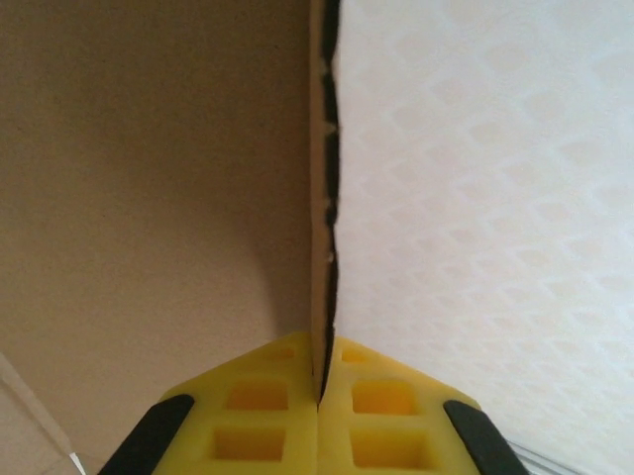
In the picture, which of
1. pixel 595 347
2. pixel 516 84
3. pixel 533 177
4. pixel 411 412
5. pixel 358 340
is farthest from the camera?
pixel 358 340

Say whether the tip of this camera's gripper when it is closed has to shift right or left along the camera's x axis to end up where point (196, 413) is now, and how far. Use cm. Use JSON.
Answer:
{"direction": "left", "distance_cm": 2.0}

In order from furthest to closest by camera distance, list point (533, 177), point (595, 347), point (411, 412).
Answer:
point (595, 347), point (533, 177), point (411, 412)

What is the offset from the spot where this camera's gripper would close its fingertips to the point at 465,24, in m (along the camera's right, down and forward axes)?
(0.107, -0.183, 0.183)

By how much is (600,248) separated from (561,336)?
0.151 meters

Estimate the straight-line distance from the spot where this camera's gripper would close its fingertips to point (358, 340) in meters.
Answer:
0.665

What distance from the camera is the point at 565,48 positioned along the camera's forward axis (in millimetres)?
258

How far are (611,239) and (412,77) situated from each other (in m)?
0.222

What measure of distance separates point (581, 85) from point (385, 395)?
29.2 cm

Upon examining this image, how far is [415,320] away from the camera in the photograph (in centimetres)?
58.0

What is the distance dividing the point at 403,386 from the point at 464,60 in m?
0.295

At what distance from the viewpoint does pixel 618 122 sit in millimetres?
270

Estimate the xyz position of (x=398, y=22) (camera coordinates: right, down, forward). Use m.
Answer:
(0.065, -0.168, 0.302)

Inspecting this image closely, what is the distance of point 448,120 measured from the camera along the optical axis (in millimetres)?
336

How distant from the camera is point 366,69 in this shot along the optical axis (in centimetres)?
34.4

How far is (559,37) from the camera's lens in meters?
0.255

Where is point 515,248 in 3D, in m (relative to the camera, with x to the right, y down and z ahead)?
(0.203, 0.013, 0.392)

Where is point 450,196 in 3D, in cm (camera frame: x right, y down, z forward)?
(13.6, -4.0, 39.0)

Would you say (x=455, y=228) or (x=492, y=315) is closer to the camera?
(x=455, y=228)

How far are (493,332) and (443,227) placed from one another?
0.185m

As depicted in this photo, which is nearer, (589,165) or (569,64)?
(569,64)

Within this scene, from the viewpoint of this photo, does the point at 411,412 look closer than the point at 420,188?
Yes

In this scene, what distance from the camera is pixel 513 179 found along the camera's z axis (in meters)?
0.341

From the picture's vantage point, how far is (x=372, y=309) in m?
0.623

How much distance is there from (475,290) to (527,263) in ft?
0.267

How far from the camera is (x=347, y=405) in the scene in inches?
2.51

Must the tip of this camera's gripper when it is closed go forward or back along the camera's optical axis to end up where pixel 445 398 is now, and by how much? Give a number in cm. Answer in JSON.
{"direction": "back", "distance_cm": 3.0}
